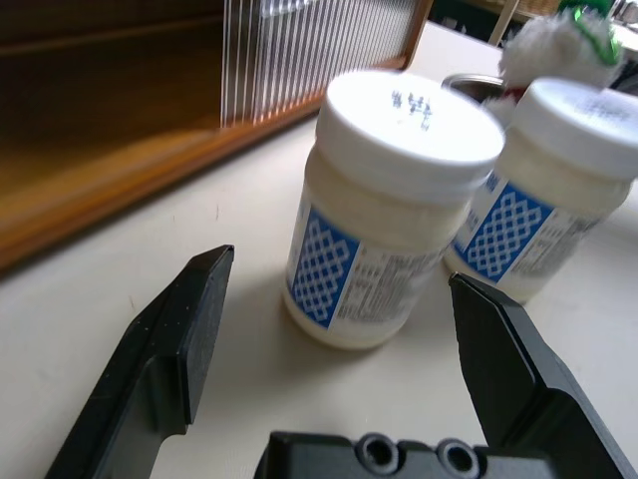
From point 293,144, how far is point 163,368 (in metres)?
0.205

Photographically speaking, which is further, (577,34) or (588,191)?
(577,34)

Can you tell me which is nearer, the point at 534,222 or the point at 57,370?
the point at 57,370

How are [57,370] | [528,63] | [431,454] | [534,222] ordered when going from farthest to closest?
1. [528,63]
2. [534,222]
3. [57,370]
4. [431,454]

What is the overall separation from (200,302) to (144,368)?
0.059ft

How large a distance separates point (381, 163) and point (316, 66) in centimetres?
19.6

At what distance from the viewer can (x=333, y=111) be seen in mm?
113

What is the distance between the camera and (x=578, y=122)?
142mm

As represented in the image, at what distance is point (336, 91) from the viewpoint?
0.404 ft

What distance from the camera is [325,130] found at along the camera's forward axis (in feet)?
0.385

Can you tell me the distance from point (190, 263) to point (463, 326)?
71 millimetres

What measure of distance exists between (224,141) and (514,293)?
0.586ft

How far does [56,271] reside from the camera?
0.520 ft

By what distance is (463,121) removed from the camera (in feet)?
0.404

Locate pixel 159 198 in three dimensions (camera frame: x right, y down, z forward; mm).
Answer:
(-83, -22, 205)

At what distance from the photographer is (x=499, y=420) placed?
0.080m

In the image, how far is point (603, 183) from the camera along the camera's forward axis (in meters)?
0.149

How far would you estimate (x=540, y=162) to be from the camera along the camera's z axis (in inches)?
6.05

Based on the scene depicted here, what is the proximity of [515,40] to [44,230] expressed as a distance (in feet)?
0.893

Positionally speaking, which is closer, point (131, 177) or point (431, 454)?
point (431, 454)

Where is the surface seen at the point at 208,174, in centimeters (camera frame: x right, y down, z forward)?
(-6.3, -3.8, 22.4)

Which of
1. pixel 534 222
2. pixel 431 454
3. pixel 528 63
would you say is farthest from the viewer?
pixel 528 63

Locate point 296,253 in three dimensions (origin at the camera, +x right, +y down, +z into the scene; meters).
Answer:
(-0.008, 0.005, 0.145)
